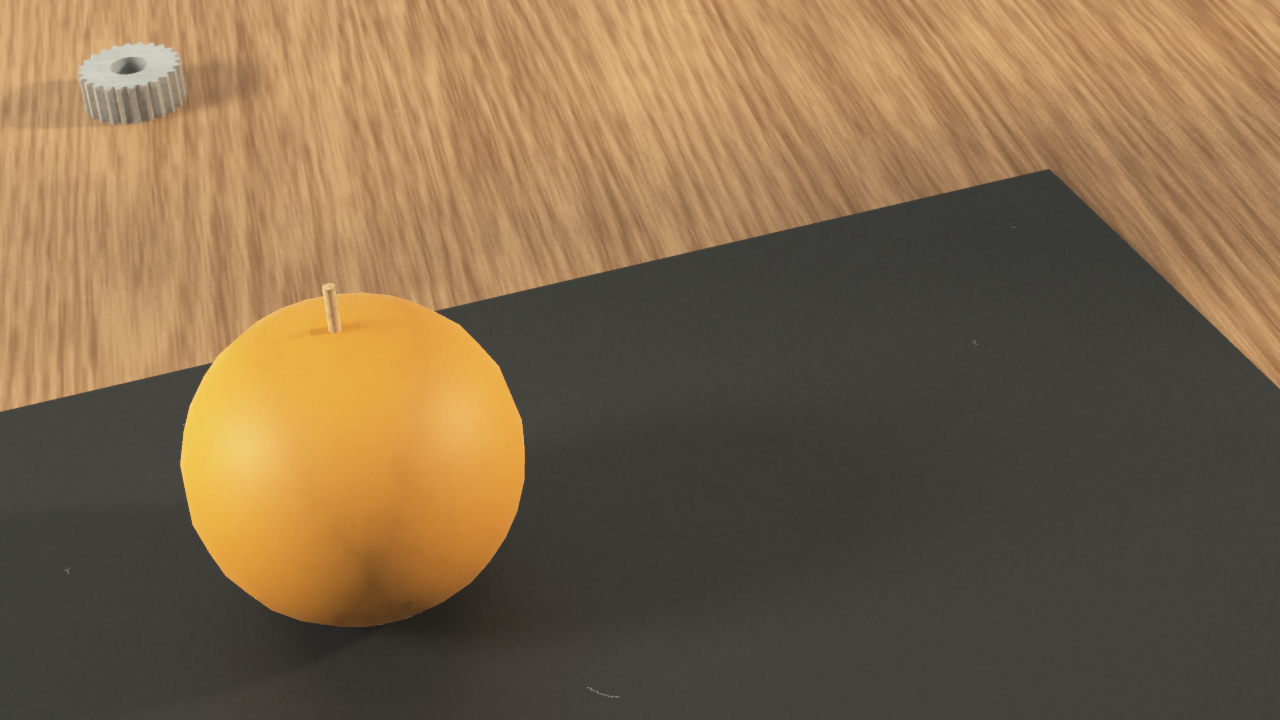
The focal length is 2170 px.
Prompt: At what distance from the camera does the gear located at [132, 83] appear in cm?
Response: 63.3cm

Prompt: What's the spatial distance between the gear located at [132, 83] and pixel [462, 567] in cm?
Response: 26.2cm

Prompt: Give me the depth of pixel [317, 564]. Report lengths in cm.
Response: 41.7cm

Prompt: Distance from camera: which is greater, pixel [182, 509] or pixel [224, 499]?
Response: pixel [182, 509]

Prompt: How much more remote from the camera is pixel [861, 153] than pixel [317, 632] in cm?
Response: 15.3cm

